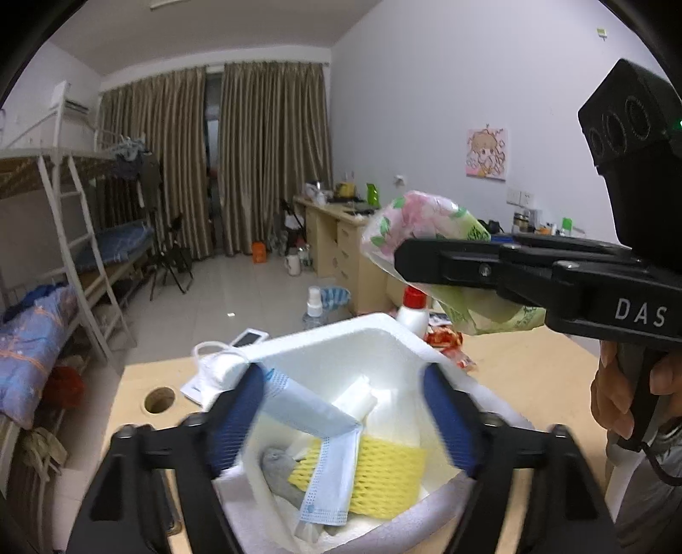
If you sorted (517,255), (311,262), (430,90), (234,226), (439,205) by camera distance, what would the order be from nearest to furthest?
1. (517,255)
2. (439,205)
3. (430,90)
4. (311,262)
5. (234,226)

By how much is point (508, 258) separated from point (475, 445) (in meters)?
0.055

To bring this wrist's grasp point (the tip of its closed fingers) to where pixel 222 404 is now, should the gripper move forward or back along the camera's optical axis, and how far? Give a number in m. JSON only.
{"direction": "back", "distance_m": 0.049}

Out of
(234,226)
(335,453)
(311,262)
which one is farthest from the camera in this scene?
(234,226)

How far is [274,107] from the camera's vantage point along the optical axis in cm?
251.5

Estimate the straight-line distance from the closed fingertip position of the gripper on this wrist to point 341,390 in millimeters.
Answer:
109

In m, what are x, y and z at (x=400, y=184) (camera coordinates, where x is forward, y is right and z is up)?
(1.890, 0.447, 0.884)

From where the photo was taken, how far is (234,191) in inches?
110.86

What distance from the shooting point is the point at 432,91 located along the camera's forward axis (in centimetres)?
127.8

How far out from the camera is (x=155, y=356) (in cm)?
134.3

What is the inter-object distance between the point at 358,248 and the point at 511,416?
152.9 cm

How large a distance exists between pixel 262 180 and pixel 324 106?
126.5 centimetres

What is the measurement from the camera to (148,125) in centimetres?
197.8

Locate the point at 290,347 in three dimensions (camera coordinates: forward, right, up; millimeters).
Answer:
(194, -40, -38)

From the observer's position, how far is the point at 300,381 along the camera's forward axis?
8.10 inches

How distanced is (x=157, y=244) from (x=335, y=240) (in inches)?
88.59

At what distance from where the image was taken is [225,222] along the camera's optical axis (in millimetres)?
2925

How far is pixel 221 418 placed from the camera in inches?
2.93

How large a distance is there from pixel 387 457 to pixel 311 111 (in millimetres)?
3566

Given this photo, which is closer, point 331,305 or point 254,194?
point 331,305

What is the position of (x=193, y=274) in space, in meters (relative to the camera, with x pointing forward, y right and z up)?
(2.597, -1.665, 0.260)

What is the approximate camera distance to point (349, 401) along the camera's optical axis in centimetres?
22.2

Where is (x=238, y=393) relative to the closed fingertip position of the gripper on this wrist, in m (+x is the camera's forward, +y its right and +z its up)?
(-0.042, -0.039, -0.001)

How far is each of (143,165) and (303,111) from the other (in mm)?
2016

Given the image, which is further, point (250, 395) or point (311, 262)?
point (311, 262)

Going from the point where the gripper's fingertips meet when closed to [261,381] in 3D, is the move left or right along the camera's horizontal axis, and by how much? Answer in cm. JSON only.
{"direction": "left", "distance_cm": 3.5}

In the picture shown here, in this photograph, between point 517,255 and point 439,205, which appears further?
point 439,205
